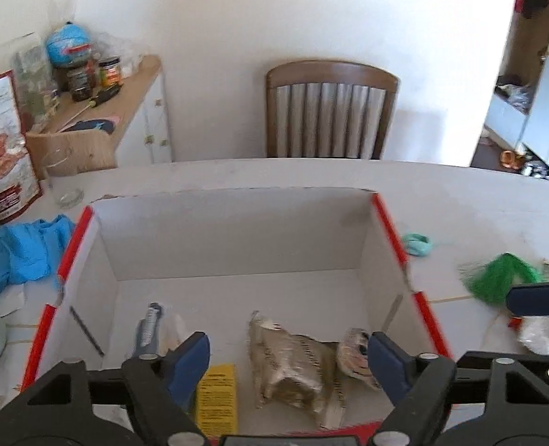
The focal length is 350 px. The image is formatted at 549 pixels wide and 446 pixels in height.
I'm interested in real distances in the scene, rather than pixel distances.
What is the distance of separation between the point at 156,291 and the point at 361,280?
22.7 cm

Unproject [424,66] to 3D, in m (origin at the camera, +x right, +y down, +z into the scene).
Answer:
(0.552, -0.604, 1.145)

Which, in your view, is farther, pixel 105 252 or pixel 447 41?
pixel 447 41

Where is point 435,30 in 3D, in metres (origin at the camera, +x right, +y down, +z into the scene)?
(0.575, -0.723, 1.047)

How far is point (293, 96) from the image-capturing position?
3.643 ft

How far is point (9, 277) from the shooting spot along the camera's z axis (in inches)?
13.62

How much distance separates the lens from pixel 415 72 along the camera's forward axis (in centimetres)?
116.0

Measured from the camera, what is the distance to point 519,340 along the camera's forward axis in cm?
31.8

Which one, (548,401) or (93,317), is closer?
(548,401)

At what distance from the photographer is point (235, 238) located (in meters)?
0.354

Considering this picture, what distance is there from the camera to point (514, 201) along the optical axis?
0.540 meters

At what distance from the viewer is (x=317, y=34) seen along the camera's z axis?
3.421 feet

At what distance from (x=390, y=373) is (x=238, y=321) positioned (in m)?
0.252

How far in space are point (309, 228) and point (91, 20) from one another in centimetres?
105.8

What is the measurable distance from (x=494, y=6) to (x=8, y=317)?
163.9 cm

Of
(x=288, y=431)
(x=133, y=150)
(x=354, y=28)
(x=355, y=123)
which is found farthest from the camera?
(x=355, y=123)

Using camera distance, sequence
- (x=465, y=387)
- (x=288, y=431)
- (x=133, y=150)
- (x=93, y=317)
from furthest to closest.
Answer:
(x=133, y=150)
(x=93, y=317)
(x=288, y=431)
(x=465, y=387)

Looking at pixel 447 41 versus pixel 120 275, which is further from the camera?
pixel 447 41

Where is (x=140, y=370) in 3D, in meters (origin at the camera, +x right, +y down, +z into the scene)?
(-0.039, 0.041, 0.088)

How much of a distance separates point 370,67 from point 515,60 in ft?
8.253

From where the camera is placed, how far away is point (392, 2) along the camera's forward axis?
977 millimetres

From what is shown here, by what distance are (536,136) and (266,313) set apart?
9.156 feet

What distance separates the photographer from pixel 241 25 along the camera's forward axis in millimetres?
996
